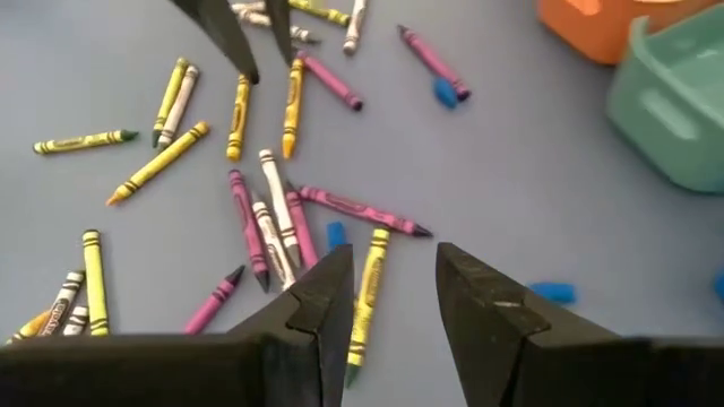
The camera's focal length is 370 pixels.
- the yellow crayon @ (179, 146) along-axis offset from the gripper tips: 18.0 cm
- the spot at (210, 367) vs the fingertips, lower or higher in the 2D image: lower
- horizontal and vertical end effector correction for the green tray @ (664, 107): 14.6 cm right, 3.5 cm up
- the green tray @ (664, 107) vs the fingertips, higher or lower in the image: higher
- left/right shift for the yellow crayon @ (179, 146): 15.0 cm left
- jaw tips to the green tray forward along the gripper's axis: 9.8 cm
